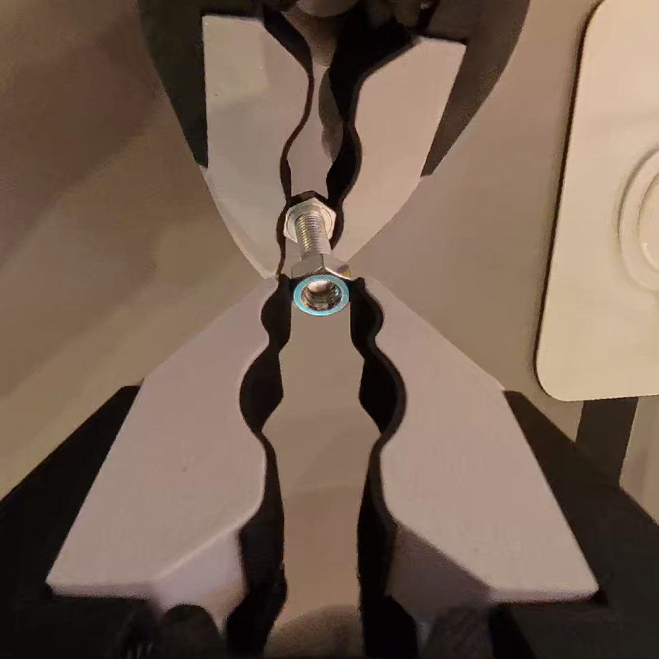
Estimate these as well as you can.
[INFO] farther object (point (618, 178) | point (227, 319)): point (618, 178)
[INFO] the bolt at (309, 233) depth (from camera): 16.3 centimeters
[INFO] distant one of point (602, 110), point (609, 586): point (602, 110)
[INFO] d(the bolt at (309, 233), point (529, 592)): 12.1 centimeters
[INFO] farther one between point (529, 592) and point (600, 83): point (600, 83)
